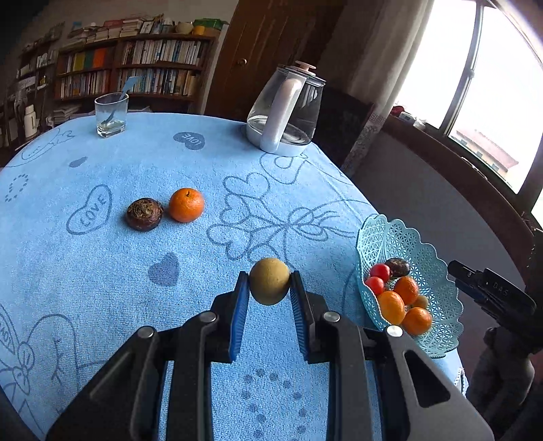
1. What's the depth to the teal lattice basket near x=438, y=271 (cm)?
Looks like 25.0 cm.
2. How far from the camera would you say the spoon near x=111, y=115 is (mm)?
I'd estimate 273 mm.
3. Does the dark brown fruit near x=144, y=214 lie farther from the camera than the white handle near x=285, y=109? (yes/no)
no
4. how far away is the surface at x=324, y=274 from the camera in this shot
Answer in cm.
Around 23.3 cm.
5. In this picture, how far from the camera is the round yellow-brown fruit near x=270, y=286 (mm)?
112 mm.
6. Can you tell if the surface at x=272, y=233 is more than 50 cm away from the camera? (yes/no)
no
